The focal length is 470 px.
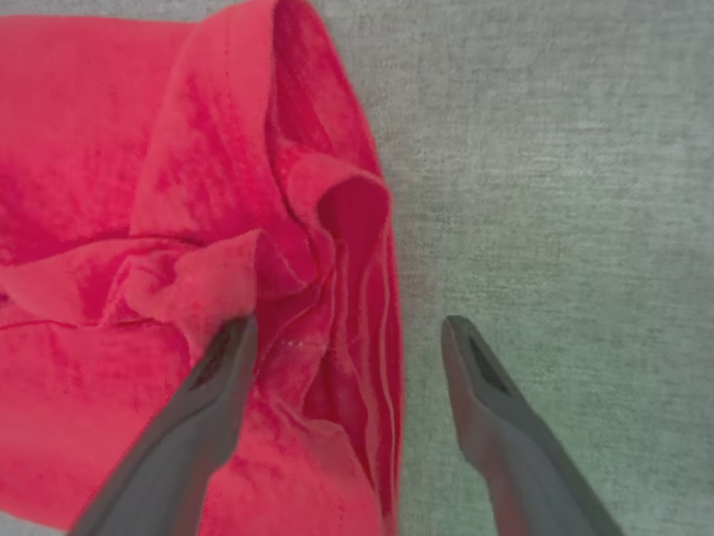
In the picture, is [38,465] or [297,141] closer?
[297,141]

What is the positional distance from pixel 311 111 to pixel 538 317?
0.072 m

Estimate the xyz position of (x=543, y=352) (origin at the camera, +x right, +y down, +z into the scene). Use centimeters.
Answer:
(4.4, 2.0, 11.2)

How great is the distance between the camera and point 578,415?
0.367ft

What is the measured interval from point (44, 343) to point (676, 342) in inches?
6.45

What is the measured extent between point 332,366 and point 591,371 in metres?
0.060

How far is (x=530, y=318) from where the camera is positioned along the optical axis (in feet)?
0.368

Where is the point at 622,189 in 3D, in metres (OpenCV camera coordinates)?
(0.060, -0.018, 0.107)

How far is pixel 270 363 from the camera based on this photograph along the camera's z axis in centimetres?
11.3

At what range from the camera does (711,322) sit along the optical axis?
105 millimetres

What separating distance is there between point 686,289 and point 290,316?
8.9cm

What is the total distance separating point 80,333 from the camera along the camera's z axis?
0.418ft

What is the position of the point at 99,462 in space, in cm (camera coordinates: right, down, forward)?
(-7.6, 5.8, 13.7)

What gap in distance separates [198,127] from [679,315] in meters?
0.116

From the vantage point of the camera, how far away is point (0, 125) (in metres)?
0.118

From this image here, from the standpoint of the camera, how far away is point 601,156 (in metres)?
0.107

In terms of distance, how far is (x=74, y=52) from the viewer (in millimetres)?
115

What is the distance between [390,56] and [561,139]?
0.148 feet

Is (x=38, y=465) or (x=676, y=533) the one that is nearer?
(x=676, y=533)

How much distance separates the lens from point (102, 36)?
0.115 meters
